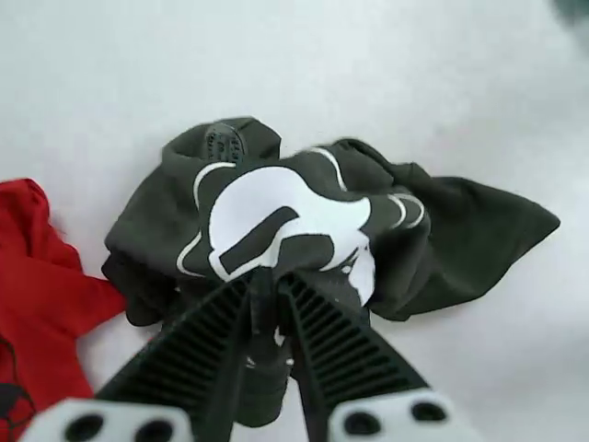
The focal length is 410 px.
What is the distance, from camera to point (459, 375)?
266 millimetres

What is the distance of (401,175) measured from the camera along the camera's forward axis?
24.6 centimetres

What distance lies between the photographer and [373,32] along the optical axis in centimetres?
25.5

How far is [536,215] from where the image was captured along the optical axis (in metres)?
0.240

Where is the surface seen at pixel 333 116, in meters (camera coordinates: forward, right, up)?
(0.260, 0.024, 0.066)

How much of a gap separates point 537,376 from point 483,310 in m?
0.053

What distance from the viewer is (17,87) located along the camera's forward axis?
0.907 feet

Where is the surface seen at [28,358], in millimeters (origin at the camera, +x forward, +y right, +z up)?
(246, -158, -81)

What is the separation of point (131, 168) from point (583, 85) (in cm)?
28.4

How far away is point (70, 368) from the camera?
26.0 cm

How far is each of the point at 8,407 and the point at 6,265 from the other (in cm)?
10.2

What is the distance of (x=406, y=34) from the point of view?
0.829 ft

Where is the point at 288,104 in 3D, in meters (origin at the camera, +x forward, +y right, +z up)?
(0.262, -0.004, 0.074)

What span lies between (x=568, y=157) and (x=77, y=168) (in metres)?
0.309

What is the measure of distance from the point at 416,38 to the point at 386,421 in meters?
0.239

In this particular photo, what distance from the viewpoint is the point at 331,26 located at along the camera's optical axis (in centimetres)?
25.7

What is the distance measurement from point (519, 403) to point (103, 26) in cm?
35.9

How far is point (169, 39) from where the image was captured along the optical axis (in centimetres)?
26.6
